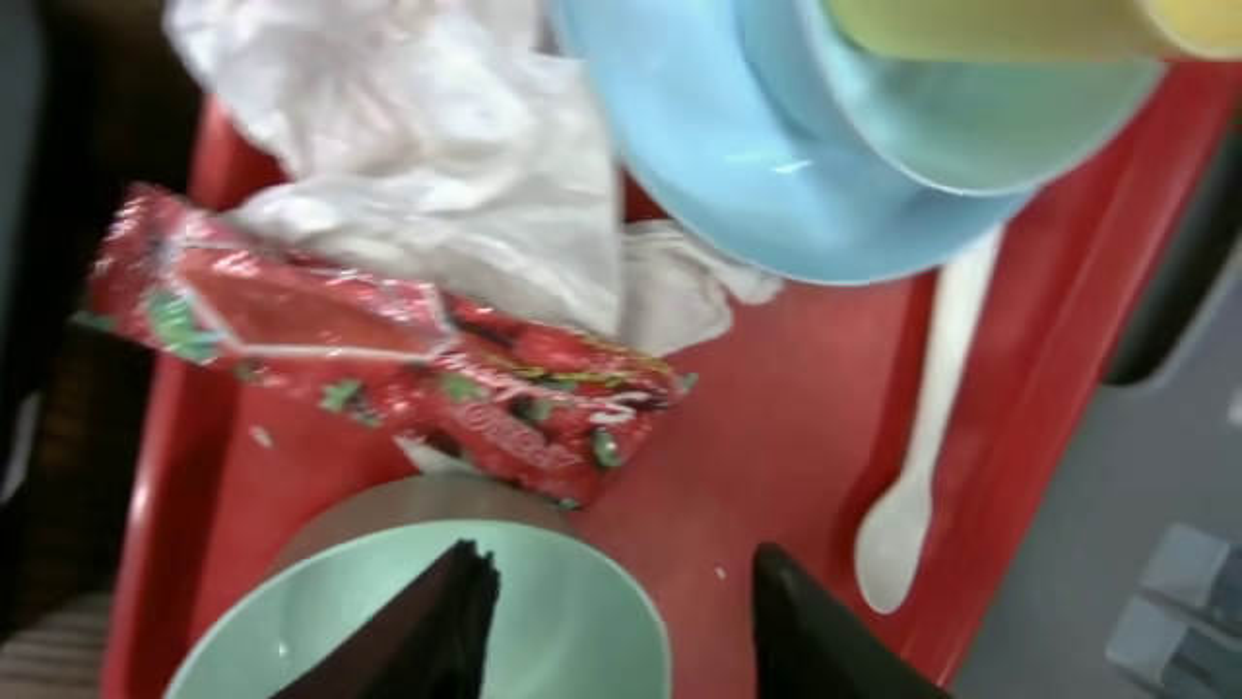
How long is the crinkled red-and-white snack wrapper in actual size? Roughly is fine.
Approximately 13 centimetres

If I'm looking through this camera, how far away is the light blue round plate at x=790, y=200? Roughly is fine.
Approximately 19 centimetres

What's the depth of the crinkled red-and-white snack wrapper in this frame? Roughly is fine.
Approximately 16 centimetres

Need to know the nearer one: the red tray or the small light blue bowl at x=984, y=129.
The small light blue bowl

